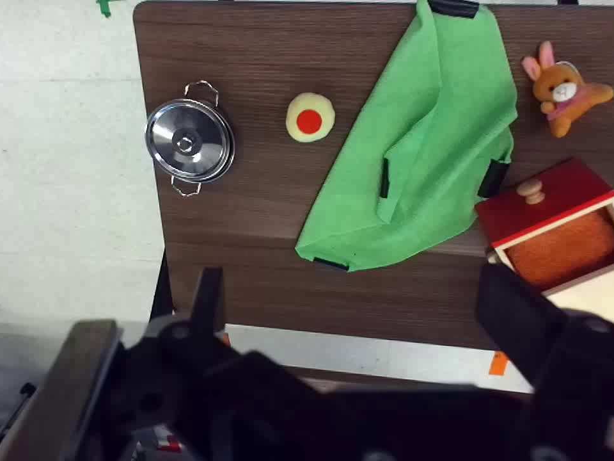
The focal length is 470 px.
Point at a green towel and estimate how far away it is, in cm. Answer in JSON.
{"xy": [440, 147], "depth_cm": 52.5}
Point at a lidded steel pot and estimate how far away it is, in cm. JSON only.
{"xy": [190, 139], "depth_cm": 54.2}
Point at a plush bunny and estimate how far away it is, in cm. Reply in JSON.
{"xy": [562, 89], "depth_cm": 44.4}
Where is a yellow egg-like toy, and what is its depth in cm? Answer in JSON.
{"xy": [310, 118], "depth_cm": 51.9}
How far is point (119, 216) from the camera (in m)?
1.588
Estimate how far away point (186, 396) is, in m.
0.110
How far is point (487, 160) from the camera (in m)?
0.524
